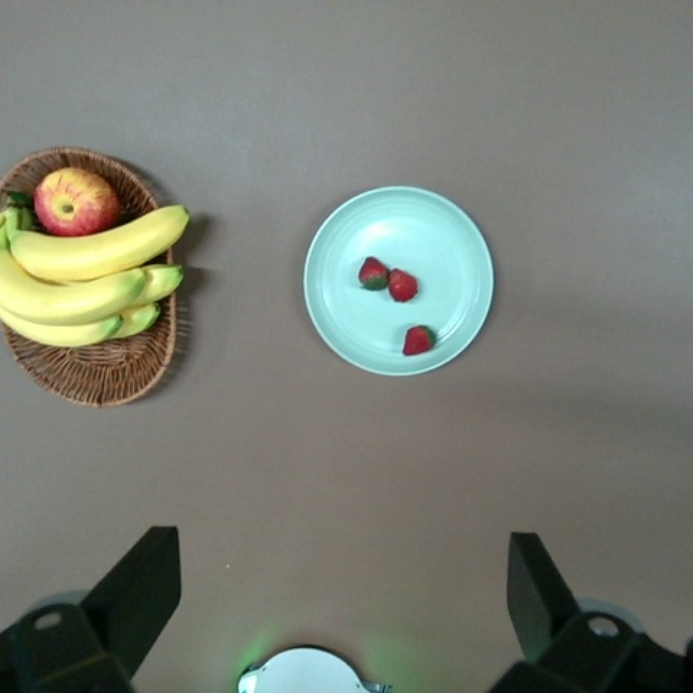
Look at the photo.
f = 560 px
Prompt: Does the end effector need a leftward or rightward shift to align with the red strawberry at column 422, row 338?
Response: Right

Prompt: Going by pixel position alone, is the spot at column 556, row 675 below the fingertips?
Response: Yep

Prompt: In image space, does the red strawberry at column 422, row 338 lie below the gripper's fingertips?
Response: Nope

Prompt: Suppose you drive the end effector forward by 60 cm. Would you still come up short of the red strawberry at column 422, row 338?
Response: Nope

